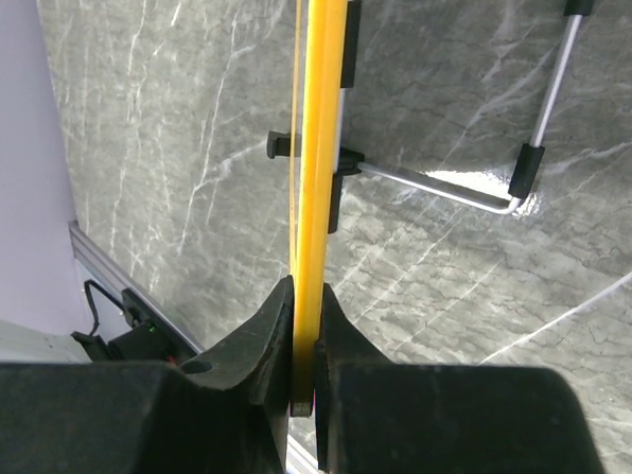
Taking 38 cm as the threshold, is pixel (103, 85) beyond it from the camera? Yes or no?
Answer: Yes
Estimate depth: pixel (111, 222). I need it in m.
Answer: 0.604
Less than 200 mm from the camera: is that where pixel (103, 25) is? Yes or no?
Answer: No
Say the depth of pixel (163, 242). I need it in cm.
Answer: 51.1
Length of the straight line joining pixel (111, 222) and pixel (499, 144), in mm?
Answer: 552
